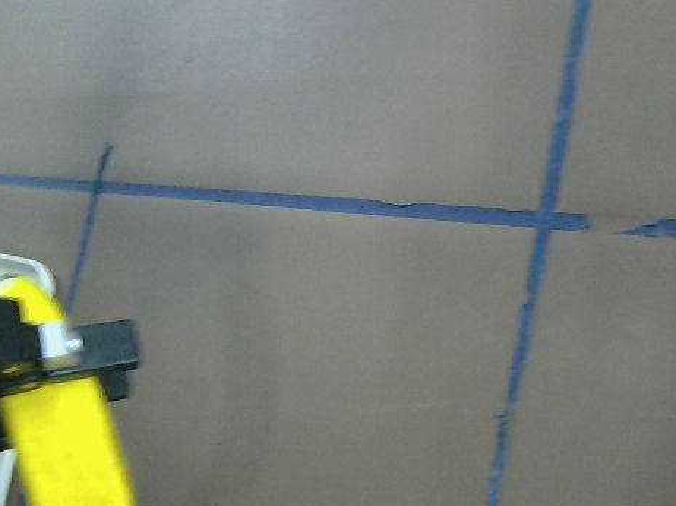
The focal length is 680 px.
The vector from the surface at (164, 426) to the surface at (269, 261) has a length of 147 mm.
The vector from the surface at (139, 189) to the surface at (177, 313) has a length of 118 mm.
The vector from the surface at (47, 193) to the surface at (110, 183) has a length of 86 mm.
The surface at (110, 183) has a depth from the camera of 594 mm.
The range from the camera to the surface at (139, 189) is 570 mm.
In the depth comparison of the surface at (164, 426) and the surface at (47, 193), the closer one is the surface at (164, 426).
